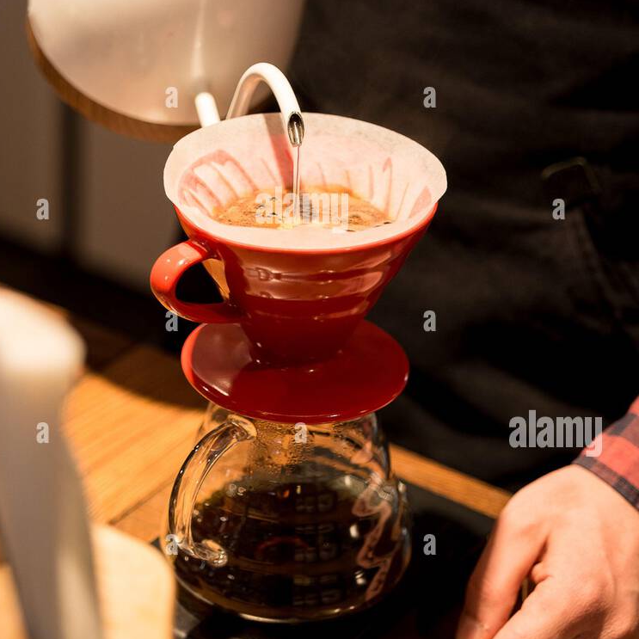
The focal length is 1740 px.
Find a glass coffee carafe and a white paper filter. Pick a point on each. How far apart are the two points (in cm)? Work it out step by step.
Glass coffee carafe: pixel (288, 517), depth ≈ 82.2 cm
White paper filter: pixel (322, 168), depth ≈ 81.2 cm
Gap in the image plane ≈ 16.5 cm
Depth gap = 82.2 - 81.2 = 1.0 cm
Distance = √(gap in the image plane² + depth gap²) = √(16.5² + 1.0²) = 16.5 cm
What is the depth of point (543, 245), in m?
1.085
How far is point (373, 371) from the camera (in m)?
0.808
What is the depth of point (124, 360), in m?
1.065
